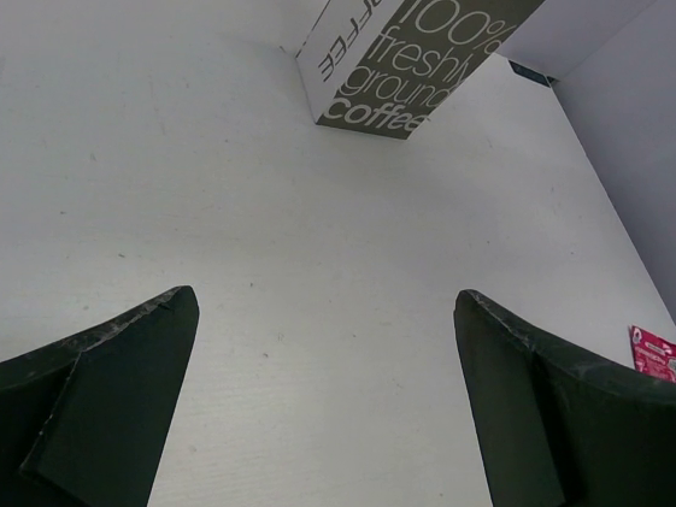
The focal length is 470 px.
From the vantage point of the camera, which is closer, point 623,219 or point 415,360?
point 415,360

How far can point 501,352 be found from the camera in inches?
4.19

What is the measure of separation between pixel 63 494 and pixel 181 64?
0.423 m

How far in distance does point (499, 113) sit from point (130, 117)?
0.548 m

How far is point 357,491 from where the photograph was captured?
0.330m

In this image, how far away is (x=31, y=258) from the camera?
293mm

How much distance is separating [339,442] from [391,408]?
0.056 metres

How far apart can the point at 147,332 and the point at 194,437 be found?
20.7 cm

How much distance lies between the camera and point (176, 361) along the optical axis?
133mm

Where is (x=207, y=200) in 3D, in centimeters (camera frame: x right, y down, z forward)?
(-10.4, -4.3, 37.8)

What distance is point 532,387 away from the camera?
0.294ft

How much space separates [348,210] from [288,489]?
9.77 inches

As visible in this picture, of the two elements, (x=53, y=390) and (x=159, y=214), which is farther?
(x=159, y=214)

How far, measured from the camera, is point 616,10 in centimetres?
79.5

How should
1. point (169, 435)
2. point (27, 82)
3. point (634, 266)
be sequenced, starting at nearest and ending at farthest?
point (169, 435)
point (27, 82)
point (634, 266)

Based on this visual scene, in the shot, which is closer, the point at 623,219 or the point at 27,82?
the point at 27,82

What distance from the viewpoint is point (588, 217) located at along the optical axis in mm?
711

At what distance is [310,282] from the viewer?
39.3 centimetres

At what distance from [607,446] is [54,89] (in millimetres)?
413

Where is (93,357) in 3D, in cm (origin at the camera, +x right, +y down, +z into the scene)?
(-4.6, 2.0, 9.0)

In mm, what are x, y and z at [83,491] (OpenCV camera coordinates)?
(-47, 44, 87)

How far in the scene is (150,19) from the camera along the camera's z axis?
17.21 inches

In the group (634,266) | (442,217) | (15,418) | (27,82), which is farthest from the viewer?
(634,266)
